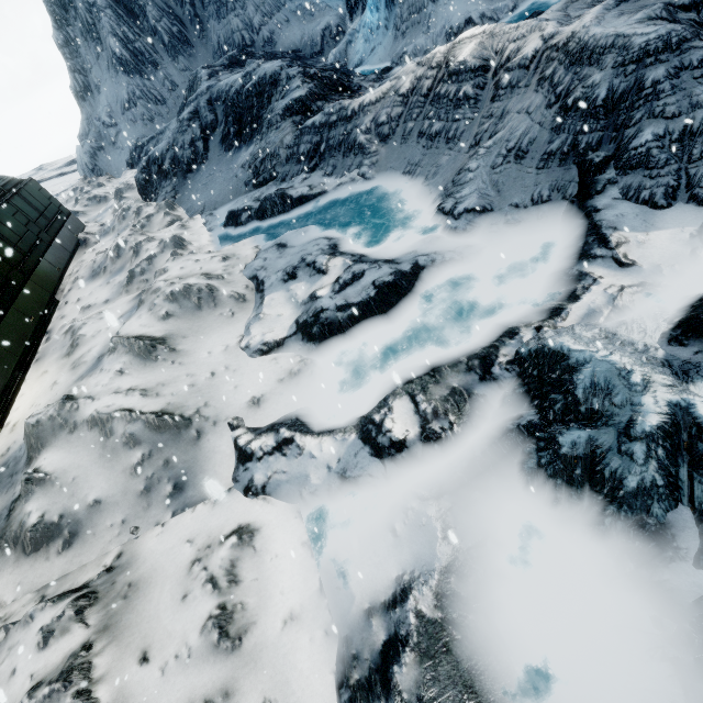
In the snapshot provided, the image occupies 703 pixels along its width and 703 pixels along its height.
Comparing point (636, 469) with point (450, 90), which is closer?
point (636, 469)

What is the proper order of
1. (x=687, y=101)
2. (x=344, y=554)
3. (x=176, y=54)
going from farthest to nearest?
(x=176, y=54), (x=687, y=101), (x=344, y=554)

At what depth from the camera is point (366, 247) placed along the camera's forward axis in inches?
325

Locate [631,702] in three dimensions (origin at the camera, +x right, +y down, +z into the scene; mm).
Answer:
(2237, 2808, 2812)

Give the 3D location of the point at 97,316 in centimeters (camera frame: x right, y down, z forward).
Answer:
(-708, -96, 979)

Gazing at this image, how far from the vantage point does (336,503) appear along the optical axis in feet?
15.5

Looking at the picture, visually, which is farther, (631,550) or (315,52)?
(315,52)

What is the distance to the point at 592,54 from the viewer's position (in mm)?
6168

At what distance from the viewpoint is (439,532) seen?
3889 mm

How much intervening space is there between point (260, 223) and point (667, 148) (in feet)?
32.5

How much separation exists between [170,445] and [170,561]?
183 cm

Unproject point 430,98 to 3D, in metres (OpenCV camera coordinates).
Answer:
(2.10, -6.76, 9.38)

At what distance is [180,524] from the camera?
16.7 feet

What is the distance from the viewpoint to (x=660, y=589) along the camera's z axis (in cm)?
303

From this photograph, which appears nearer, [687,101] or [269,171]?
[687,101]

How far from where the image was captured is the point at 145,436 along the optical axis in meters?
5.88

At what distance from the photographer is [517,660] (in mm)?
3188

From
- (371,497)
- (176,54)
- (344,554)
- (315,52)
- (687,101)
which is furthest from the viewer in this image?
(176,54)

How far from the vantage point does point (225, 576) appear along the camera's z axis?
4148mm

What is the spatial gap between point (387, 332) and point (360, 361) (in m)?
0.71

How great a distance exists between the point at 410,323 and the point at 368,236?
3.32 metres

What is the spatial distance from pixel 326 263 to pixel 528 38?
676 centimetres

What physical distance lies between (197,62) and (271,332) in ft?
99.7
